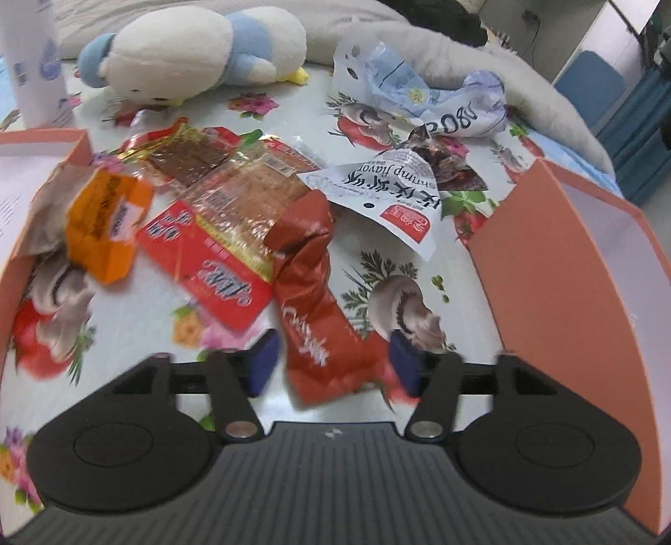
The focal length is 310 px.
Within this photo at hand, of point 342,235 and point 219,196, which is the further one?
point 342,235

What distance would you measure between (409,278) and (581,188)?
8.08 inches

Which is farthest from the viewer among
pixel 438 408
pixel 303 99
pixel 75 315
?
pixel 303 99

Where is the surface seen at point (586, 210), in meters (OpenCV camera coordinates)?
(0.285, -0.059, 0.266)

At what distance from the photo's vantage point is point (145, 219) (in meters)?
0.20

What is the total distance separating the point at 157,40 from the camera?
189 millimetres

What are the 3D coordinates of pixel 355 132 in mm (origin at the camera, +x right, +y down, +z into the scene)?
(23, -143, 324)

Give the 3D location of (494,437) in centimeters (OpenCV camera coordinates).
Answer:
(3.2, 3.5, 5.0)

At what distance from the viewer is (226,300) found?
0.624 ft

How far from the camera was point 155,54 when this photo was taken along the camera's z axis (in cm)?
19.3

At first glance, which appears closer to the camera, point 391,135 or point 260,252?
point 260,252

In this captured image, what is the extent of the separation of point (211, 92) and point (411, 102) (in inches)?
10.15

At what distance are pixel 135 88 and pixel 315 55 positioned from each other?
9.91 inches

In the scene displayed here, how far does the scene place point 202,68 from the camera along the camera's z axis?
231 millimetres

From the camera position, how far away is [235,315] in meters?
0.19

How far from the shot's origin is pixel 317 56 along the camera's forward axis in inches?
14.59

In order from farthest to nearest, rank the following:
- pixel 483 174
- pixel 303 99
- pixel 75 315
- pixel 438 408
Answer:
pixel 483 174 > pixel 303 99 > pixel 75 315 > pixel 438 408

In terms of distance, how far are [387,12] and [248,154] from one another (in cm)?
45.3

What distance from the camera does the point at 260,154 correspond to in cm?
25.8

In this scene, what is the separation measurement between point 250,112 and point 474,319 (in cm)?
29.8

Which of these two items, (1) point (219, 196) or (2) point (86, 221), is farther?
(1) point (219, 196)

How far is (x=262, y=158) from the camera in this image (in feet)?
0.84

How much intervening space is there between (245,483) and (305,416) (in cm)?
13.6
